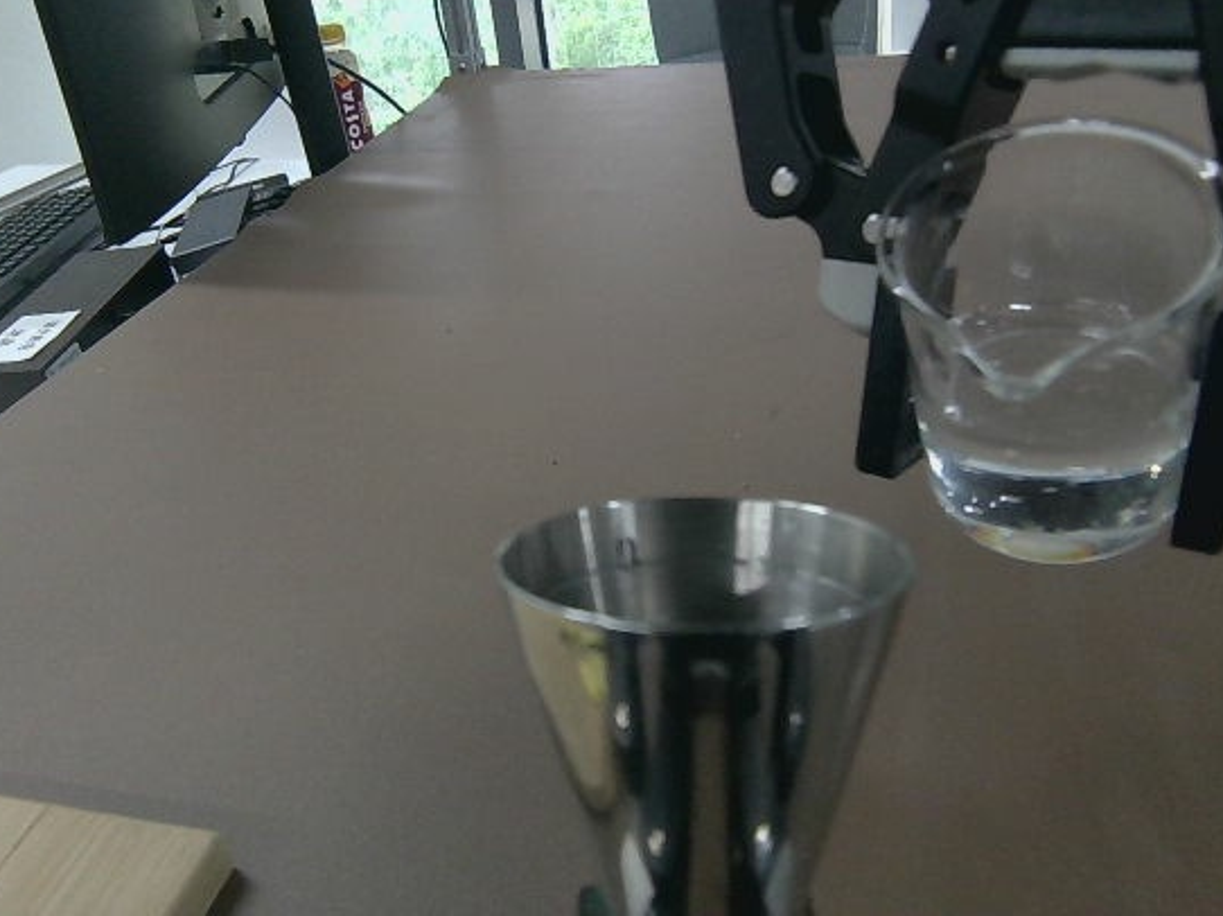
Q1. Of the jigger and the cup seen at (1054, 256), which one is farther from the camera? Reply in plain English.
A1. The cup, I'd say.

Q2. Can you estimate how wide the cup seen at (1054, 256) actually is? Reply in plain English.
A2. 1.7 in, roughly.

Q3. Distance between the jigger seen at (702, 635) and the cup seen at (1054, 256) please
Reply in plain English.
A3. They're about 3.5 in apart.

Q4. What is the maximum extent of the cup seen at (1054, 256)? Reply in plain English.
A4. around 2.6 in

